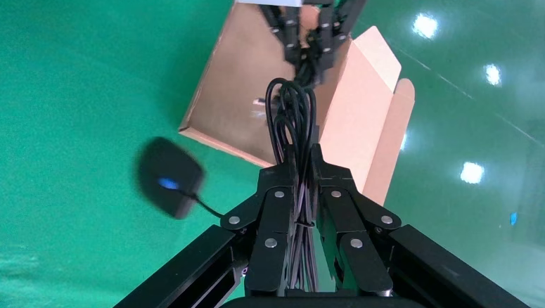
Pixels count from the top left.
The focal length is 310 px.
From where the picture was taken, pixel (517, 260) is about 83.0 cm away.
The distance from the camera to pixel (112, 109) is 37.2 cm.
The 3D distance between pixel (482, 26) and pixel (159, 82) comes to 75.3 cm.
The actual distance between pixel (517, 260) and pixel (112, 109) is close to 105.5 cm.
